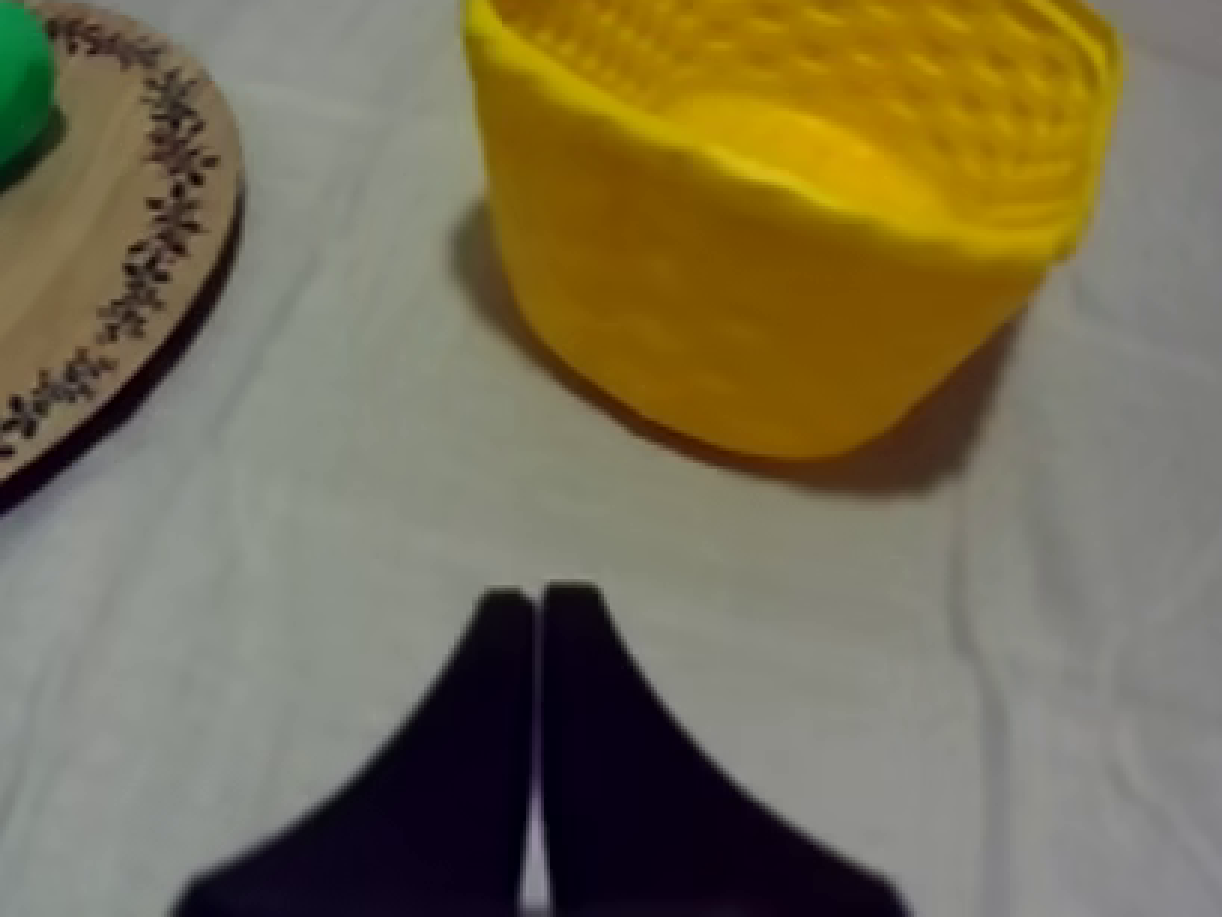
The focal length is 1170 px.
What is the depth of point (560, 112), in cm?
28.1
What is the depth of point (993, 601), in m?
0.323
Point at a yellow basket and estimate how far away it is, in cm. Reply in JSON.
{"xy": [796, 88], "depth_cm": 47.1}
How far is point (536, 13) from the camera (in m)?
0.354
